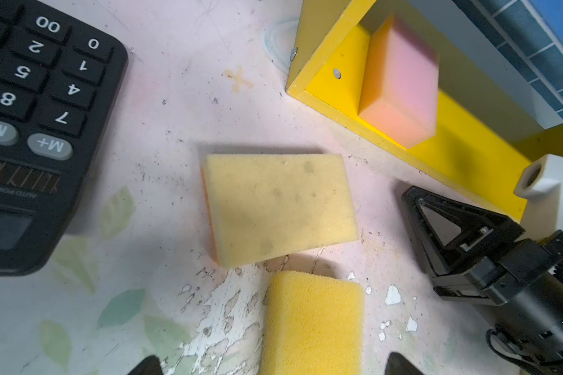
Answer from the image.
<question>Facing the lens head-on, would the pink sponge at (401, 68) be off to your left or right?</question>
<answer>Left.</answer>
<question>Taking x as the pixel column, increasing rightward, which object would argmax over x return: the black calculator or the yellow sponge at (281, 209)?</question>
<answer>The yellow sponge.</answer>
<question>Would pulling the black calculator to the right bring it closer to the centre of the photo?</question>
<answer>Yes.</answer>
<question>Turn this photo upside down. Is the pink sponge at (401, 68) then to the right or left of the gripper?</question>
<answer>Left.</answer>
<question>If the photo were read like a map with north at the top, which of the black calculator or the yellow sponge at (281, 209) would be further south?</question>
<answer>The yellow sponge.</answer>
<question>If the arm drove the camera straight at either of the black calculator or the pink sponge at (401, 68) at the same speed, which would leave less time to stop before impact?</question>
<answer>The black calculator.</answer>
